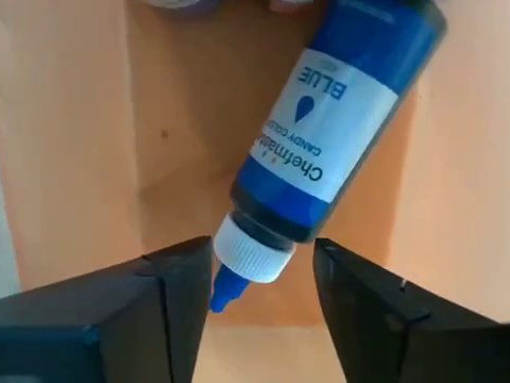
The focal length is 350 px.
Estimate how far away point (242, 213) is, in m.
0.109
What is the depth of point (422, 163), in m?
0.137
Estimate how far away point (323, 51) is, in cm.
9.8
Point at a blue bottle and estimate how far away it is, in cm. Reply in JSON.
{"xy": [363, 59], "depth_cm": 9.3}
